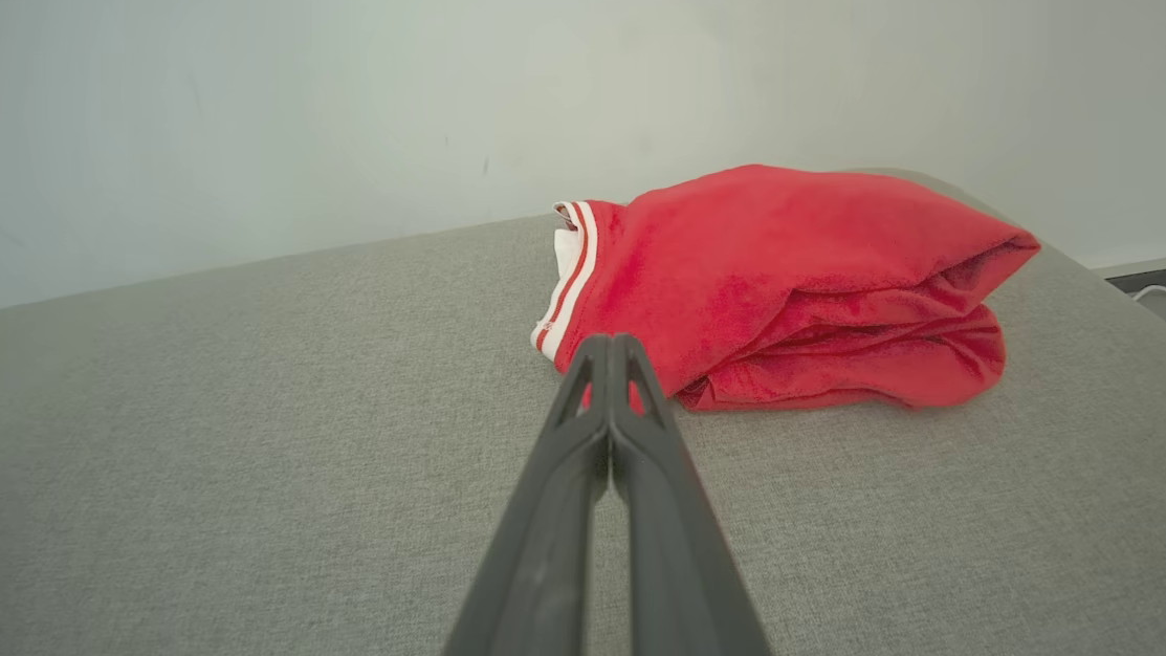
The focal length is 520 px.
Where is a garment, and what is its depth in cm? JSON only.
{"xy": [793, 282], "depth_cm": 21.0}
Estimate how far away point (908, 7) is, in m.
0.526
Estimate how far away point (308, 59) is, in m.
0.488
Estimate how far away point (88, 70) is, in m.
0.470
